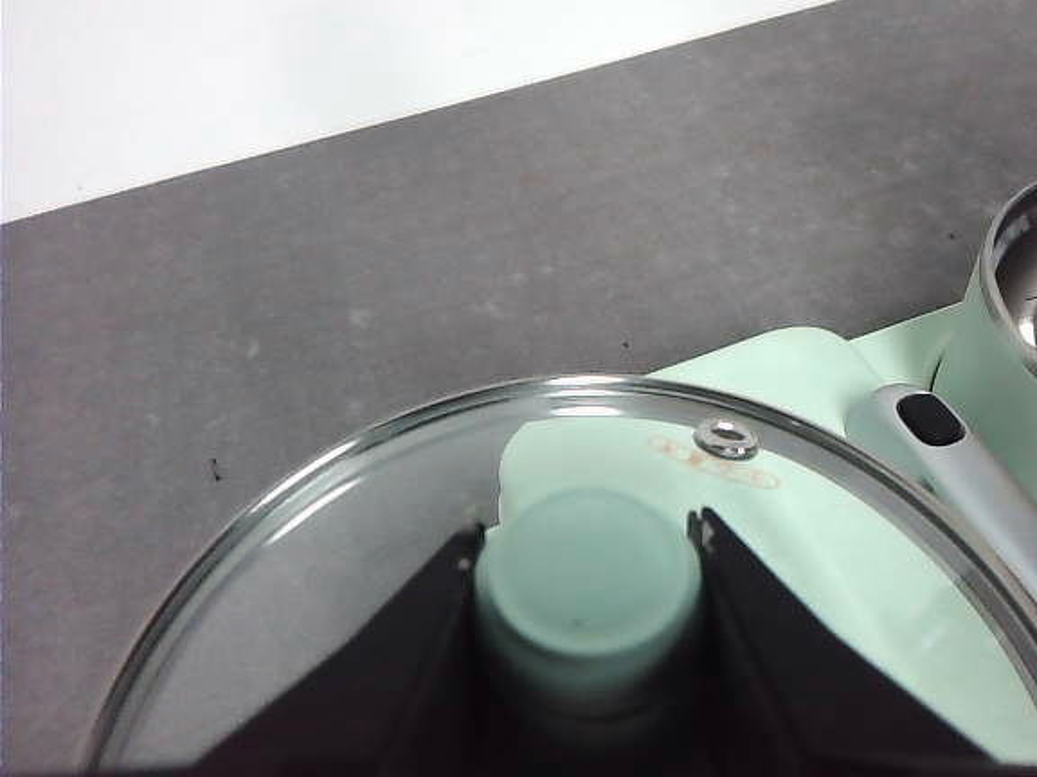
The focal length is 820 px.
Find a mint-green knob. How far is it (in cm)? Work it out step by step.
Location: (589, 578)
Endpoints: (587, 490), (587, 716)
Size in pixels = 716 − 490 = 226 px
Physical size ≈ 2.9 cm
Distance = focal length × physical size / size in pixels = 820 × 2.9 / 226 = 10.5 cm
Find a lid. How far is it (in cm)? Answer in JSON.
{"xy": [866, 547], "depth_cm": 16.1}
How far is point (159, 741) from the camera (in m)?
0.131
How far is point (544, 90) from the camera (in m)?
0.657
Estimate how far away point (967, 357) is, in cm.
32.0
